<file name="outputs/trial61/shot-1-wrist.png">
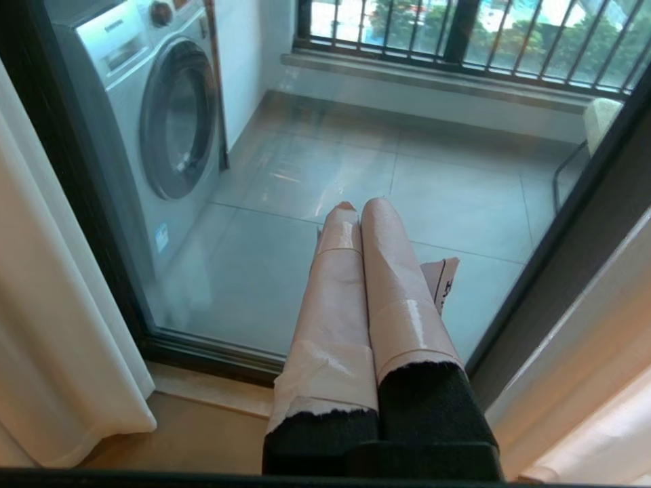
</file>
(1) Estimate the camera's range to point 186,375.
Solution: 127 cm
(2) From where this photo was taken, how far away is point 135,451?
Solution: 113 cm
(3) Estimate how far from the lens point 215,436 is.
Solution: 117 cm
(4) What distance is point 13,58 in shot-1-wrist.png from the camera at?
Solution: 64 cm
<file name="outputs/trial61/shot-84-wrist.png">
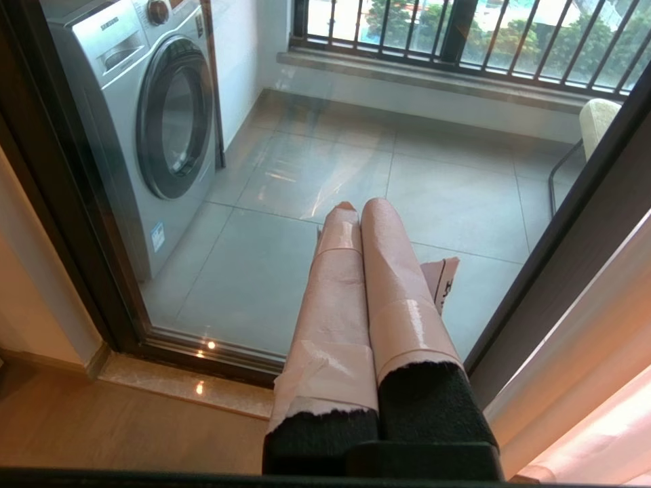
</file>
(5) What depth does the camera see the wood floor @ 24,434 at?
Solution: 113 cm
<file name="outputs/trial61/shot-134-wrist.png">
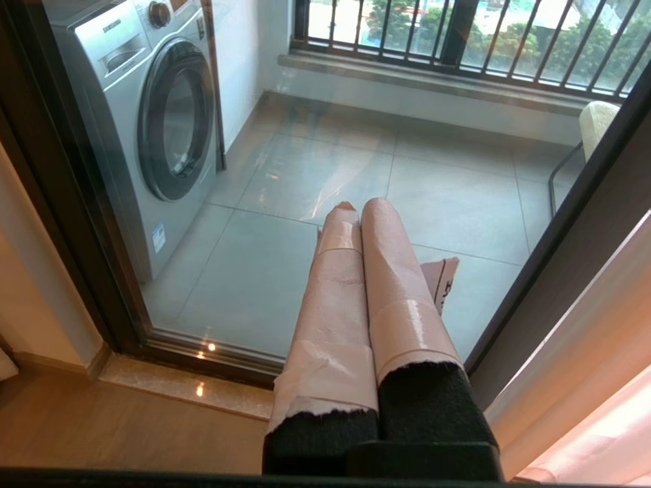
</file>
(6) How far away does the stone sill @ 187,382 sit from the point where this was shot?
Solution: 126 cm
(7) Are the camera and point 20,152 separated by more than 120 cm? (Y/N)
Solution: N
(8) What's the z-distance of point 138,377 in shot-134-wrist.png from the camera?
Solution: 126 cm
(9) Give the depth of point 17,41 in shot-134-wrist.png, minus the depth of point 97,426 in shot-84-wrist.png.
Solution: -54 cm
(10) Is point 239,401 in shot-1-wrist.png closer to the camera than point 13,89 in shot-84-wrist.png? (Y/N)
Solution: N
